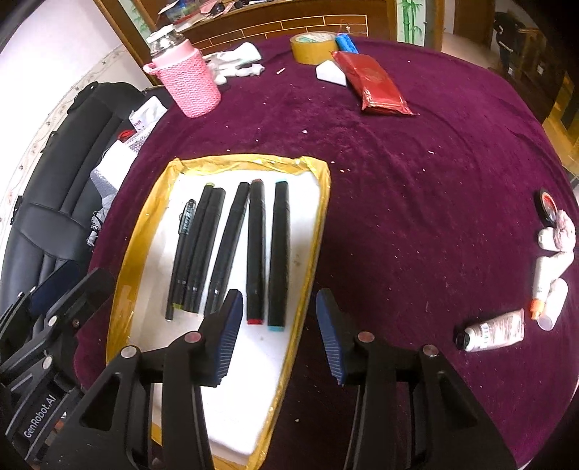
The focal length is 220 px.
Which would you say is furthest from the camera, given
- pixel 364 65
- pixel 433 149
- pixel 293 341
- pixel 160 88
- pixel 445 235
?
pixel 160 88

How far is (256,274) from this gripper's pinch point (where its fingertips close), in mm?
64

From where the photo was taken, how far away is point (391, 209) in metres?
0.198

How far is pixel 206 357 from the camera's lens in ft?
0.225

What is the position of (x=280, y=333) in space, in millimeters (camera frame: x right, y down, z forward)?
(3, 81, 174)

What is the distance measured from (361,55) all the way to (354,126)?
169 millimetres

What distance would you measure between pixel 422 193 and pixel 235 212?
0.647 feet

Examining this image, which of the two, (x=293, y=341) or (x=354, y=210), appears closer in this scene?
(x=293, y=341)

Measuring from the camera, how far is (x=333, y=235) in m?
0.203

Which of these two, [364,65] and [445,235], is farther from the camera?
[364,65]

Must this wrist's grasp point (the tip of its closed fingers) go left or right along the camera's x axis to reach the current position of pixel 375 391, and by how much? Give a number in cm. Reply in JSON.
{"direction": "right", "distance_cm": 2.9}

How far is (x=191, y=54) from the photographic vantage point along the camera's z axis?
0.237 meters

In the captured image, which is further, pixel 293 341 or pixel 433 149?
pixel 433 149

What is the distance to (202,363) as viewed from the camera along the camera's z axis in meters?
0.066

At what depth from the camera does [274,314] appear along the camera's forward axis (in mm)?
171

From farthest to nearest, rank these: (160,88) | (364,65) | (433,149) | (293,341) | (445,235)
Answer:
(160,88), (364,65), (433,149), (445,235), (293,341)

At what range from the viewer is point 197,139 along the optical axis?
1.026 feet

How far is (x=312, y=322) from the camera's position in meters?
0.179

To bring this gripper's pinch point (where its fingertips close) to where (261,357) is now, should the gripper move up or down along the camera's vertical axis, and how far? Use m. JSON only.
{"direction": "down", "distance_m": 0.067}

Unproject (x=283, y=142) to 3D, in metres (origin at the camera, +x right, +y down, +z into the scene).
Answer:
(0.008, -0.119, 0.262)

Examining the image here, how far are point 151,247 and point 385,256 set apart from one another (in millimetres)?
248

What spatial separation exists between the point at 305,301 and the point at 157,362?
0.119m

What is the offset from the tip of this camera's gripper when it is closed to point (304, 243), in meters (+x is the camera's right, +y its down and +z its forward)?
(0.023, -0.030, 0.068)

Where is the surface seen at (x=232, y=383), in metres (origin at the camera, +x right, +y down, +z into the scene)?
(-0.040, 0.133, 0.167)

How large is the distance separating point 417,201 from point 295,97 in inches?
9.36

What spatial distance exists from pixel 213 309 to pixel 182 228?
0.333ft

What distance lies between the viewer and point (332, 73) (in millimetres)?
280
